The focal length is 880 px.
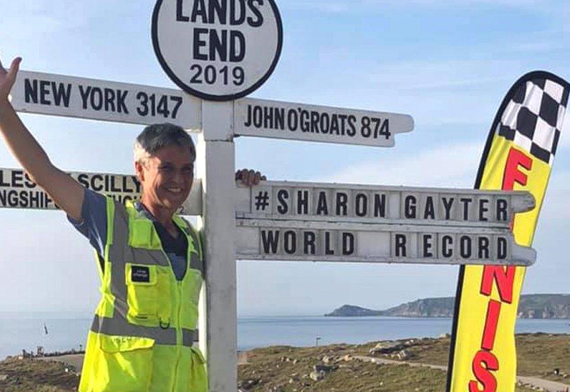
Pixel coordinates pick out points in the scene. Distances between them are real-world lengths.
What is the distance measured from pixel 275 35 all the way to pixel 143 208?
117cm

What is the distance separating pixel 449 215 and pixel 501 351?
2.50m

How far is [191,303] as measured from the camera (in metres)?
3.24

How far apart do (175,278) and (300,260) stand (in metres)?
0.92

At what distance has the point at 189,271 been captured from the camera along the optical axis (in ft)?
10.8

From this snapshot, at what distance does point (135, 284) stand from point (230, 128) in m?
1.10

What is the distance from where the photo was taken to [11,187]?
3.76m

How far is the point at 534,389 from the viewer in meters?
12.9

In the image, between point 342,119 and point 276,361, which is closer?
point 342,119

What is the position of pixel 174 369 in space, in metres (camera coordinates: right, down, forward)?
(-0.39, 0.61, 3.11)

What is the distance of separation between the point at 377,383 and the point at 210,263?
10.7 metres

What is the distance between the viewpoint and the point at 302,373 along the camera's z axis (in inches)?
589

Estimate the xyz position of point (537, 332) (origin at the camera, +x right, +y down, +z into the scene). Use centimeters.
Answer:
(640, 346, 2226)

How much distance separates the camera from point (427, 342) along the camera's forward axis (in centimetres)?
1835

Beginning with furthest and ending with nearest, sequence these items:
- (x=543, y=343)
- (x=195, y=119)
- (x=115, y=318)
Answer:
(x=543, y=343), (x=195, y=119), (x=115, y=318)

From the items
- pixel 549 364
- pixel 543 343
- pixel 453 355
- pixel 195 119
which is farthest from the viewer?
pixel 543 343

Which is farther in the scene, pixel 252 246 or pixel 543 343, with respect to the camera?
pixel 543 343

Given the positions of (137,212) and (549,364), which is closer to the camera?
(137,212)

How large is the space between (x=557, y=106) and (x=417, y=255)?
3.00 m

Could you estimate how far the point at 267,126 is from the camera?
4.03 m

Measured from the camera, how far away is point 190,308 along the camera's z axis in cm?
323

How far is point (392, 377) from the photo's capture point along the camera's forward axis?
46.9 feet

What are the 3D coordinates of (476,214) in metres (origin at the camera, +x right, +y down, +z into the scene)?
(0.94, 0.09, 4.31)
